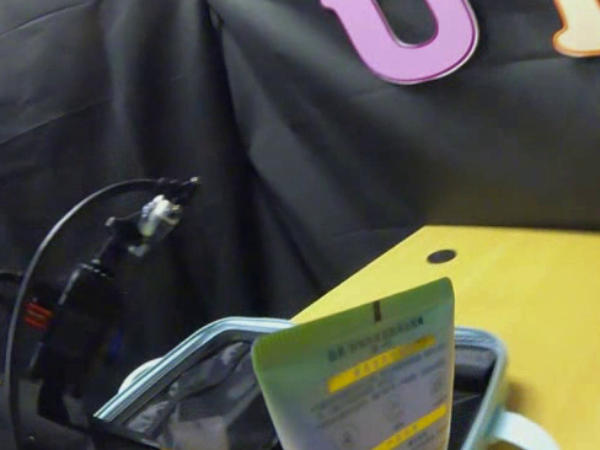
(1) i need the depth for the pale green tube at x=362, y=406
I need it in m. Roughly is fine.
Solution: roughly 0.07 meters
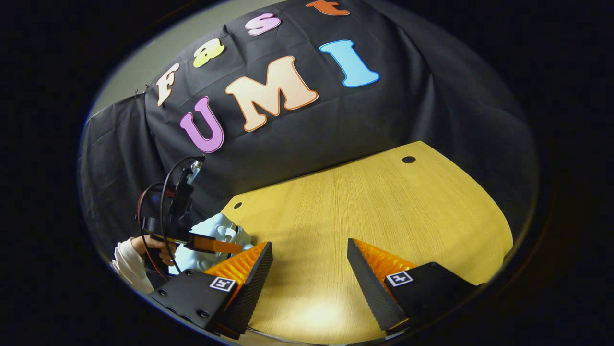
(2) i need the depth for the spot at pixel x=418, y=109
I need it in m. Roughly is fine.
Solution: roughly 0.57 meters
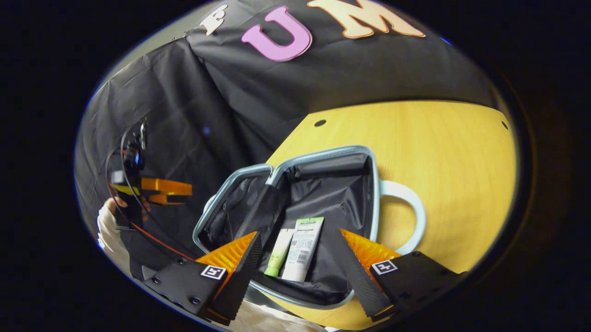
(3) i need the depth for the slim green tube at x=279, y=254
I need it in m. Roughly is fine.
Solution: roughly 0.23 meters
